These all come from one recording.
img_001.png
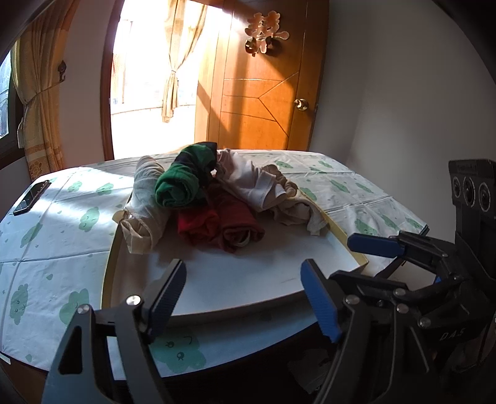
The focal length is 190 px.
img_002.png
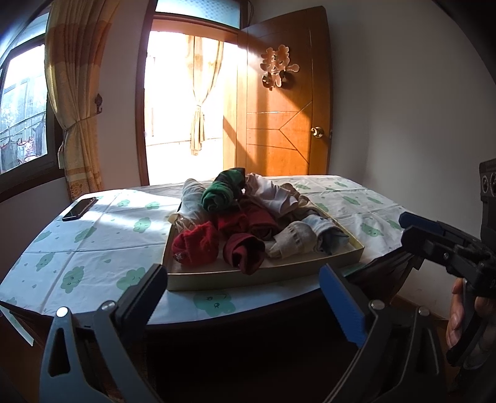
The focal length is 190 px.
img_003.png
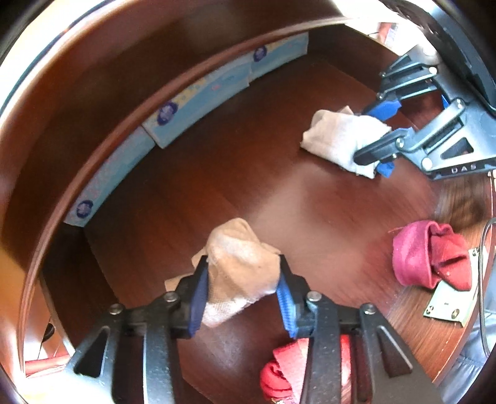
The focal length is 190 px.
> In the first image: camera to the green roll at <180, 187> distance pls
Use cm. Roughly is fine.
20
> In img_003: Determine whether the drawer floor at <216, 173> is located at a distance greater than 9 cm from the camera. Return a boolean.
True
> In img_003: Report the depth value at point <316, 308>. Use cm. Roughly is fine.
7
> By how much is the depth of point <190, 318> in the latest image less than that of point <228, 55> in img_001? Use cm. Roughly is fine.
88
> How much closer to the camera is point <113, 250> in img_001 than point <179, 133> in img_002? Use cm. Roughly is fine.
247
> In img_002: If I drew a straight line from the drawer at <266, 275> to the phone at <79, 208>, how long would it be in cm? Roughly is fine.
61
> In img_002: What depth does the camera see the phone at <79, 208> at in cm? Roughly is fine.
45
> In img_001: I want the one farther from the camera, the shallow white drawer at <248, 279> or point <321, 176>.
point <321, 176>
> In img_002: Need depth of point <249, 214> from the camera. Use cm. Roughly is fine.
35
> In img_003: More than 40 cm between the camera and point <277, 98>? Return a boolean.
False
